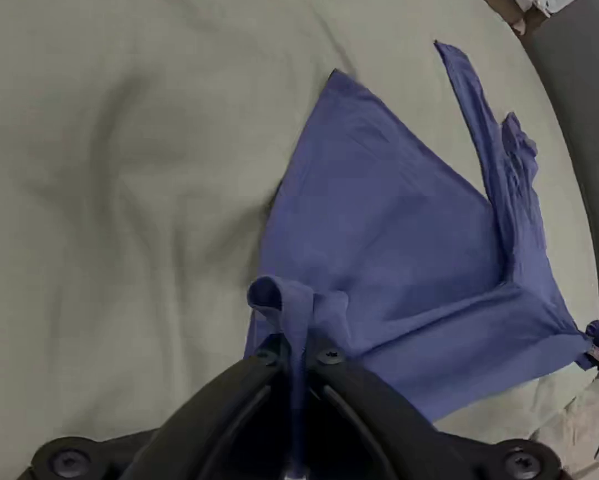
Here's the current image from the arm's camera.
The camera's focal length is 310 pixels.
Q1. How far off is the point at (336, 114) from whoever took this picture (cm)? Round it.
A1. 30 centimeters

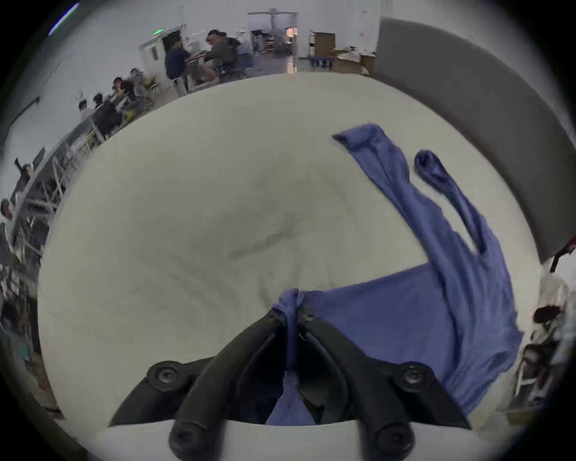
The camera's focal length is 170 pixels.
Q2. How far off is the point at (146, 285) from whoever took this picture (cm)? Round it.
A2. 16 centimeters

